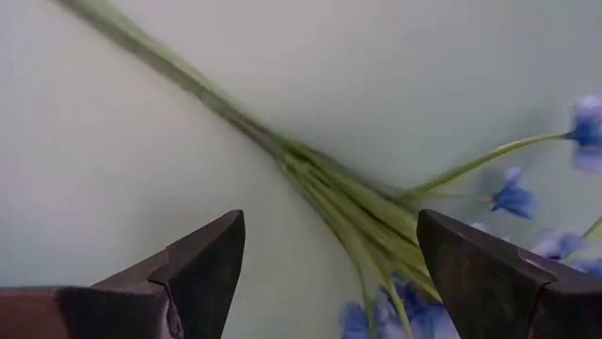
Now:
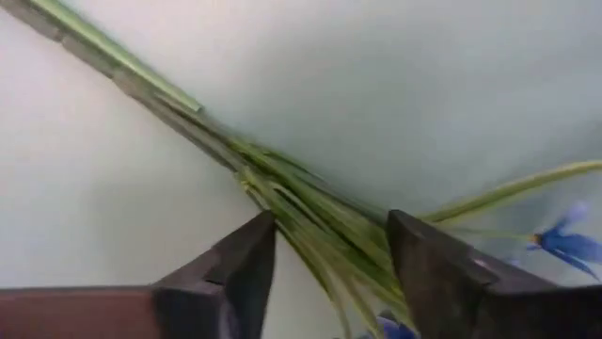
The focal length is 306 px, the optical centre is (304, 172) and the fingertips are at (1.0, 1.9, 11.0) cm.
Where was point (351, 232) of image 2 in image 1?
[365, 201]
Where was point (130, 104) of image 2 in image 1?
[208, 114]
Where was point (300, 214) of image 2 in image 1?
[324, 185]
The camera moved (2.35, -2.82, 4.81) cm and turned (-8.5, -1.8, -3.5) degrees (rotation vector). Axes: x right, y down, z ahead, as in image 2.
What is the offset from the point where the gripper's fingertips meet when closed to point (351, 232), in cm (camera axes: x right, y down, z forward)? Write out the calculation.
Match in image 1: (365, 201)
Lens distortion: small
Without the rotation = (365, 201) rotated by (8.5, 1.8, 3.5) degrees = (374, 160)
Parallax in y = 160 - 232 = -72 px
Pixels from centre = 160 - 172 = -12 px
Depth = (focal length * move down - pixels from centre * move ahead) / parallax = (306 * (-2.82) - (-12) * 4.81) / (-72) = (-862.92 - (-57.72)) / (-72) = -805.2 / (-72) = 11.2 cm
Right of the camera = (x - centre x) * depth / focal length = (351 - 304) * 11.2 / 306 = 1.7 cm
Down from the camera = (y - centre y) * depth / focal length = (232 - 172) * 11.2 / 306 = 2.2 cm
Offset = (right, down, depth) - fingertips = (1.7, 2.2, 11.2) - (1.0, 1.9, 11.0) = (0.7, 0.3, 0.2) cm
Between the fingers? yes
